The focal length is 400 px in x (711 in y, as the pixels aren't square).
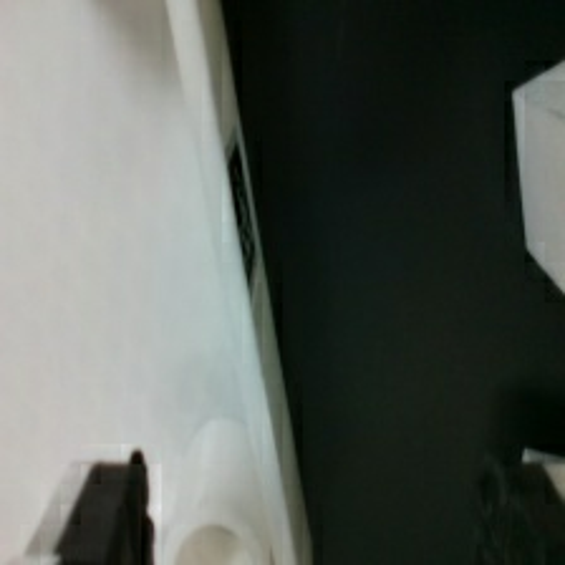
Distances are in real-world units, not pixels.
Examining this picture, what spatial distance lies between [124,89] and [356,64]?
69 mm

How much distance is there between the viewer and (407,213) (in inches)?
5.06

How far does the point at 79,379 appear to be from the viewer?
14.2cm

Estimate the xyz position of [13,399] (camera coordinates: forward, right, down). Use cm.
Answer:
(14.4, -9.9, 2.5)

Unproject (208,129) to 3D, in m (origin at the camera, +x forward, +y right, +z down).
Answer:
(0.096, -0.019, -0.020)

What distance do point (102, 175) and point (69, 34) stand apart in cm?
2.4

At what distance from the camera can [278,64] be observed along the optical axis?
0.391 feet

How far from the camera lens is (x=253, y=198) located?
0.128 metres

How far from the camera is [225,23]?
11.7cm

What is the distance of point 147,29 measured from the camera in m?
0.116

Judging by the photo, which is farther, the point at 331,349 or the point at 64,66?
the point at 331,349

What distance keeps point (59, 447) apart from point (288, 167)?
0.104 metres

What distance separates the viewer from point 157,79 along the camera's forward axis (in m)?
0.119

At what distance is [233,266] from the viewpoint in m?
0.104

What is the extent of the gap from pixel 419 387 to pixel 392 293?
0.024 meters

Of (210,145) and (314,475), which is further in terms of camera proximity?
(314,475)

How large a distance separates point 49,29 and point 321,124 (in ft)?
0.266

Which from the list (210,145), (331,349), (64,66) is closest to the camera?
(210,145)

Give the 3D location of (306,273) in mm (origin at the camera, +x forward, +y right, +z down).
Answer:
(133, 7, -1)

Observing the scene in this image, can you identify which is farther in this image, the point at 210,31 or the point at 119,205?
the point at 119,205

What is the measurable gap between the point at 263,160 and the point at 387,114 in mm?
39

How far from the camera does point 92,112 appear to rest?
0.397ft

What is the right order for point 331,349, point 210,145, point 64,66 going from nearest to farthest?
point 210,145 → point 64,66 → point 331,349
